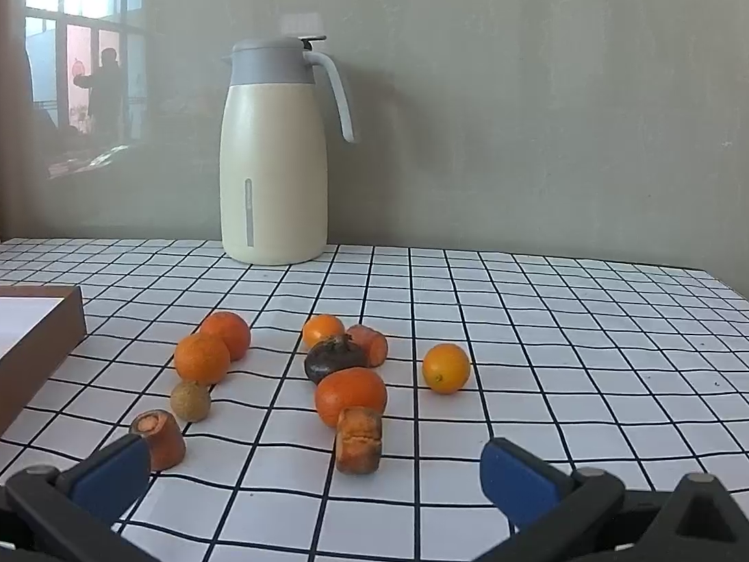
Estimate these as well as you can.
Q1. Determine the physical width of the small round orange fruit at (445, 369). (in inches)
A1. 1.3 in

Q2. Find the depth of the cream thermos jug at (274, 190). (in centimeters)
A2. 56.5 cm

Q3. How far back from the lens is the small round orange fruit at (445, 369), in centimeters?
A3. 33.2 cm

